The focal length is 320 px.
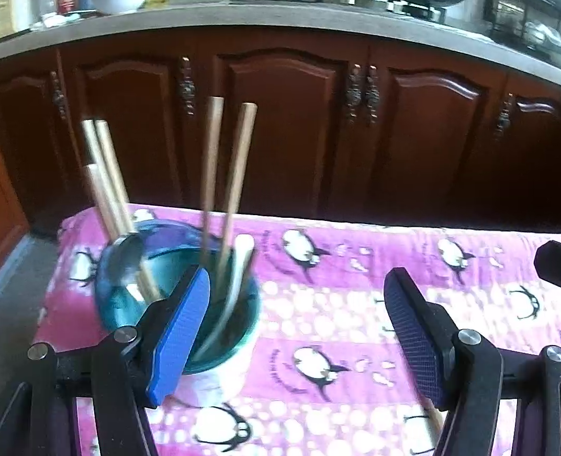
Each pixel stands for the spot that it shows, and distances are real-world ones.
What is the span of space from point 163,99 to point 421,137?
26.00 inches

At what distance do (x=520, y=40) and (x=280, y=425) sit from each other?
1.34 metres

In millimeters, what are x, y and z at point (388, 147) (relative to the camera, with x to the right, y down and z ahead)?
(277, -202, 776)

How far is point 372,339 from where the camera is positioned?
32.1 centimetres

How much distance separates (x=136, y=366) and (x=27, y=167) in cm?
114.2

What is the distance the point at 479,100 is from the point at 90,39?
100.1cm

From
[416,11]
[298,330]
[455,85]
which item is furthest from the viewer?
[416,11]

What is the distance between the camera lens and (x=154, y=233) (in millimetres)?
243

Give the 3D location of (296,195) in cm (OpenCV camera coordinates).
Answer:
(4.4, -8.9, 88.3)

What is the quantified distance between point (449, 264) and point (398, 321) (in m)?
0.31

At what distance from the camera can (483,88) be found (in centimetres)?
64.6

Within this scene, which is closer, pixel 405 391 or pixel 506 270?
pixel 405 391

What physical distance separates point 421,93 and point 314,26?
1.003 ft

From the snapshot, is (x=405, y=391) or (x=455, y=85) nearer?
(x=405, y=391)

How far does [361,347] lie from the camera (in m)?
0.31

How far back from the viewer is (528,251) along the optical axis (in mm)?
356

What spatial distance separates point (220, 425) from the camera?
247 mm

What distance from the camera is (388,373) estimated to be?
0.29m

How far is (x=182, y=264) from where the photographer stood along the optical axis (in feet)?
0.85

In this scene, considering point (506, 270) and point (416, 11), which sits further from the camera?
point (416, 11)

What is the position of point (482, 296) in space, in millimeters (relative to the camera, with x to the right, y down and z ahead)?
(253, 93, 346)

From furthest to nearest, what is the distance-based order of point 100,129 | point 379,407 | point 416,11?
1. point 416,11
2. point 379,407
3. point 100,129

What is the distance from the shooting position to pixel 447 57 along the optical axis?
0.61m
